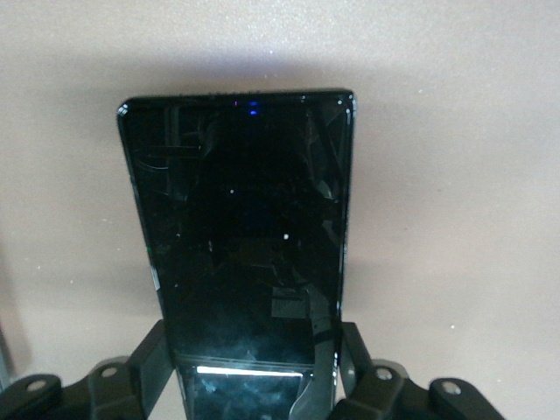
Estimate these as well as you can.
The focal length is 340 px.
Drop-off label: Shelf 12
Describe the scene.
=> A black phone with a dark, reflective screen sits between two black gripper fingers at the bottom of the view. Behind it is a plain, pale greyish-beige surface with soft shadows.
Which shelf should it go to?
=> Shelf 12
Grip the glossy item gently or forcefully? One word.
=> Gently
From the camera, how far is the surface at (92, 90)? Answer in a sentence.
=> The image puts the surface at (92, 90) at a depth of 135 millimeters.
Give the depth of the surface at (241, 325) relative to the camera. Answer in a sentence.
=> The camera is separated from the surface at (241, 325) by 128 millimeters.
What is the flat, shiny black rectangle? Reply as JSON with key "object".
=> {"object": "phone"}
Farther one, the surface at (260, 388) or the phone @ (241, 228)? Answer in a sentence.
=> Comparing the surface at (260, 388) with the phone @ (241, 228), the object at greater depth is the surface at (260, 388).
